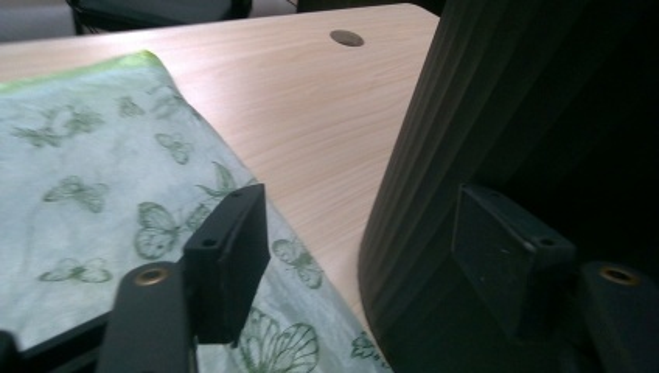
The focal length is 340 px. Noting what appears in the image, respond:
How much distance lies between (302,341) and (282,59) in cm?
31.6

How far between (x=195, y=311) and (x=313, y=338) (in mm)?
135

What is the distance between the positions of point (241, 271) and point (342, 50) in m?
0.419

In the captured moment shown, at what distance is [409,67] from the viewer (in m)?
0.452

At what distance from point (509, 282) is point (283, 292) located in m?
0.155

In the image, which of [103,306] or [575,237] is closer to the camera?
[575,237]

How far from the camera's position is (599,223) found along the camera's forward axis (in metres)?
0.078

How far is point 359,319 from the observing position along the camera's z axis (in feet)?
0.672

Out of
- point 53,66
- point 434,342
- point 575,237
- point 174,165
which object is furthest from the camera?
point 53,66

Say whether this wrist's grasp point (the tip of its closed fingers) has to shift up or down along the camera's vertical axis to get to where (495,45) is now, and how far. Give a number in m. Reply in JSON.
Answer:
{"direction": "up", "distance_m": 0.043}

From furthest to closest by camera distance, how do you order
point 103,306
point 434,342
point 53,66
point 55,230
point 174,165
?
point 53,66 > point 174,165 > point 55,230 > point 103,306 > point 434,342

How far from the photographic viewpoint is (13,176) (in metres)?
0.201

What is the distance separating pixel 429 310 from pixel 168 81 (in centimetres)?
27.8

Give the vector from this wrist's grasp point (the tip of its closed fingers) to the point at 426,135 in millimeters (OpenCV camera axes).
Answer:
(27, -27, 14)

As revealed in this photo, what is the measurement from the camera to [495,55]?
8.6cm

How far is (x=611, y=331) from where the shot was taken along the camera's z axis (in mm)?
50

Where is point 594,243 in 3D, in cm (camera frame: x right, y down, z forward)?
(6.3, 1.4, 8.0)

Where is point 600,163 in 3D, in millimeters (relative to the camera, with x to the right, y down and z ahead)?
(59, -5, 74)

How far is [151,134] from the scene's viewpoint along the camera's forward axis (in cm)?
25.5

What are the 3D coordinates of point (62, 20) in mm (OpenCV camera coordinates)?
(-882, -546, 1104)

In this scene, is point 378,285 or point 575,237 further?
point 378,285

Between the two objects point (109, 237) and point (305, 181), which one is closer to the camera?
point (109, 237)

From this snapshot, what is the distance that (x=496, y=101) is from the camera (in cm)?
8.7

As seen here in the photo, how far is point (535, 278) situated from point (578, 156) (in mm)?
31

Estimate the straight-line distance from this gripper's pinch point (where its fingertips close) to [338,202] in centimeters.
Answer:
15.1

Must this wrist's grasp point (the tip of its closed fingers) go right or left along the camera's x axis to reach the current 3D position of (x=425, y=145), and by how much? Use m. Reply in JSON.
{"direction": "right", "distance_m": 0.027}

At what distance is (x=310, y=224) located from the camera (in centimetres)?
24.4
